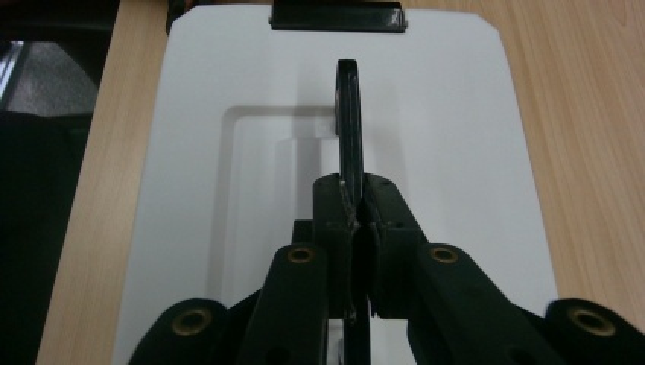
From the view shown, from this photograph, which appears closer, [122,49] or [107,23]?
[122,49]

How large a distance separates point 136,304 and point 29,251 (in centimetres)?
26.1

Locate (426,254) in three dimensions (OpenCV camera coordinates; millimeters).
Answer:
(23, 16, 73)

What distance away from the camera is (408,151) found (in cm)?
17.2

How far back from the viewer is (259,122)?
17.8 centimetres

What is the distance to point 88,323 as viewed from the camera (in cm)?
25.5

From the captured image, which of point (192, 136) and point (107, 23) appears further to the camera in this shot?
point (107, 23)

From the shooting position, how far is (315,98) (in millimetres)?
182

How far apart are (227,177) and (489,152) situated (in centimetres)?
13.6

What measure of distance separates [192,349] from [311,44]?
17.6 cm

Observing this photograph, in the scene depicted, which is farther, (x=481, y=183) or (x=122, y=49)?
(x=122, y=49)

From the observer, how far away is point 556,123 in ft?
1.082

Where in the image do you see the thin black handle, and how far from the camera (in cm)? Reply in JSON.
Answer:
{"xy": [349, 130], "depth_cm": 11.8}

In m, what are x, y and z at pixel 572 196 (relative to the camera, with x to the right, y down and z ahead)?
(0.234, 0.014, 0.306)

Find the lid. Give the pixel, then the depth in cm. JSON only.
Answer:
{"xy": [228, 189], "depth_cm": 16.7}

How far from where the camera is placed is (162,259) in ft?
0.505

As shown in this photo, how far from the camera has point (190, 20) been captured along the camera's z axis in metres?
0.196

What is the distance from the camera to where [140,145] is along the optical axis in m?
0.305

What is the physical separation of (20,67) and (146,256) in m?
1.344
